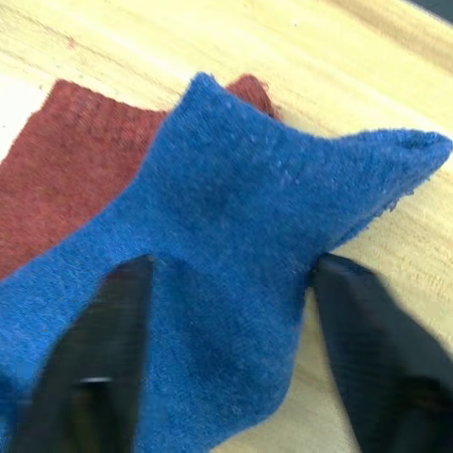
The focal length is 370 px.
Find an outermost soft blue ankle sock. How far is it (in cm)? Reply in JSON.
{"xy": [239, 198], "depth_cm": 9.2}
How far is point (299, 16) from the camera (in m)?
0.124
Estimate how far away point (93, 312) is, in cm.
7.0
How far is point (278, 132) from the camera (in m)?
0.086
